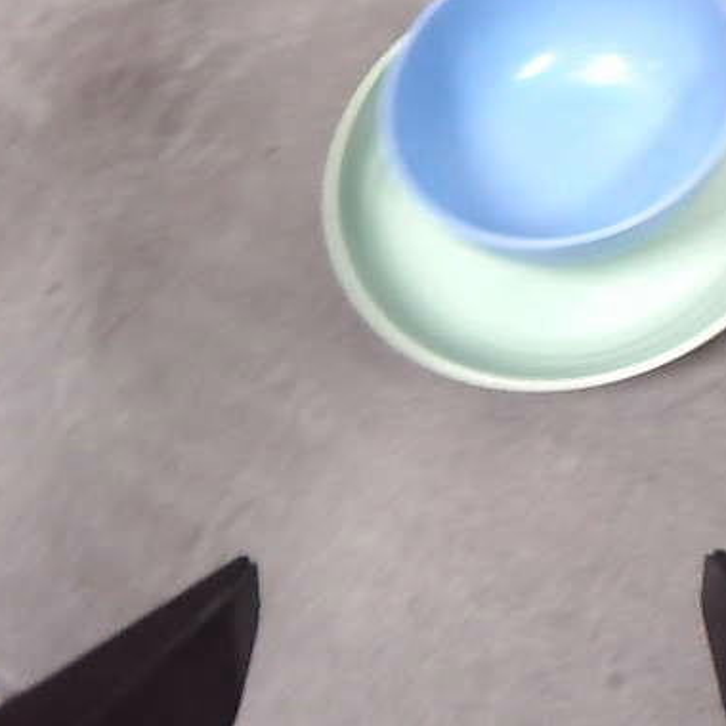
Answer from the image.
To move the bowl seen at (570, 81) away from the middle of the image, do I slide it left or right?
right
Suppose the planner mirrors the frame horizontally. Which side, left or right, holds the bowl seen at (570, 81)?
left
